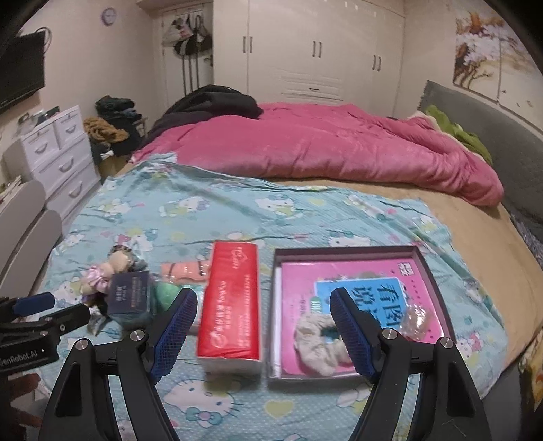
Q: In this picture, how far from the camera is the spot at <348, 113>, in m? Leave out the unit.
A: 1.41
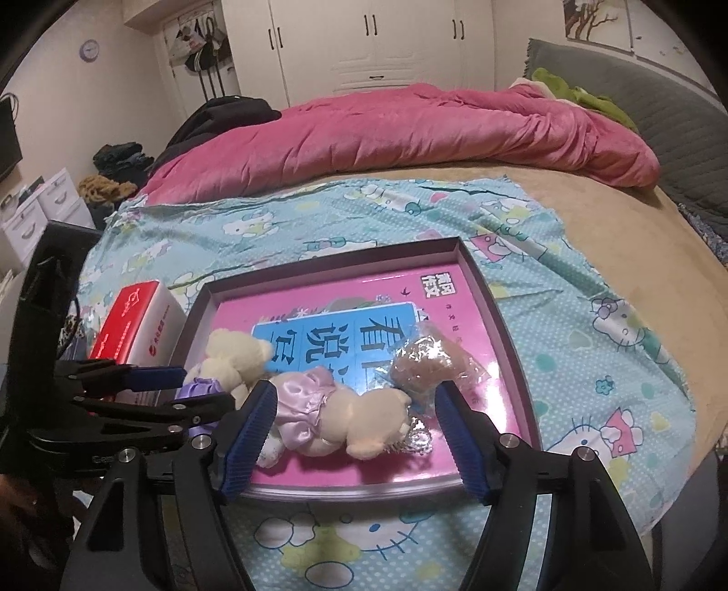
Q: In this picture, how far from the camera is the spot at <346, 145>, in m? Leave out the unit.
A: 0.48
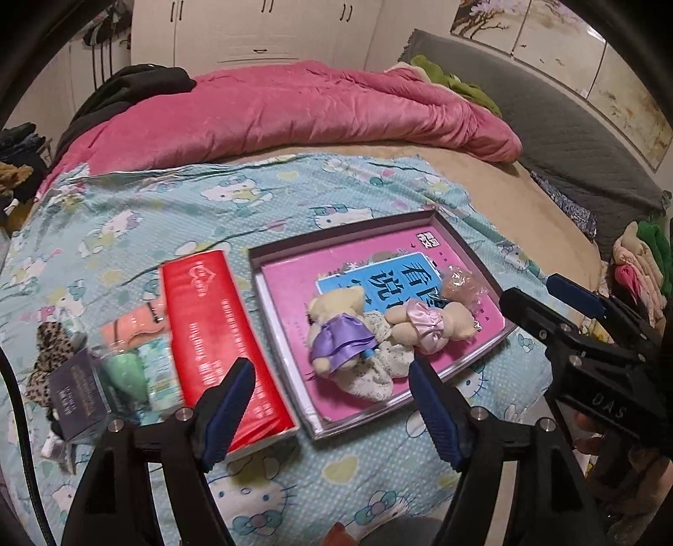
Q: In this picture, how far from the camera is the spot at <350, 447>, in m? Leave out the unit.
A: 0.22
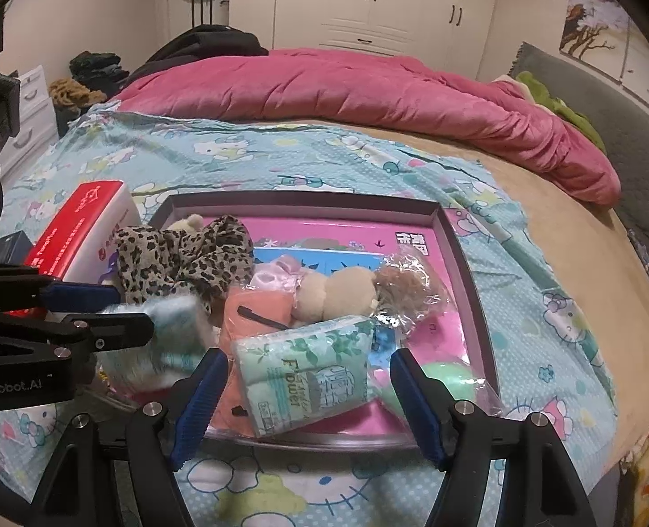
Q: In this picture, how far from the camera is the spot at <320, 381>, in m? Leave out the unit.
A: 0.13
